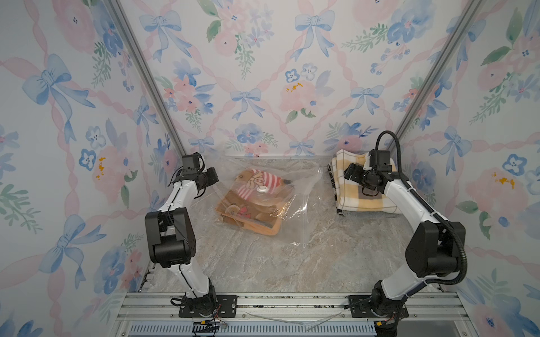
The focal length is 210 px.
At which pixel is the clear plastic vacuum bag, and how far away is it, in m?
(276, 200), 0.849 m
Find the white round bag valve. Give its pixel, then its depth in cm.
(260, 189), 92.5 cm
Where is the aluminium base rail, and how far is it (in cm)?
(258, 314), 74.7 cm
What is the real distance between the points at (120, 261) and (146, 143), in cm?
47.7
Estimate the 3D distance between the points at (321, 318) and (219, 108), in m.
0.991
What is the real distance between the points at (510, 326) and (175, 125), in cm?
148.2
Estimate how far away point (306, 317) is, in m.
0.744
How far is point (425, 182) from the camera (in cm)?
95.6
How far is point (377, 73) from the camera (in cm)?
90.6
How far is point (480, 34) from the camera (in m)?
0.703
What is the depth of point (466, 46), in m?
0.756
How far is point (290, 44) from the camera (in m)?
0.826
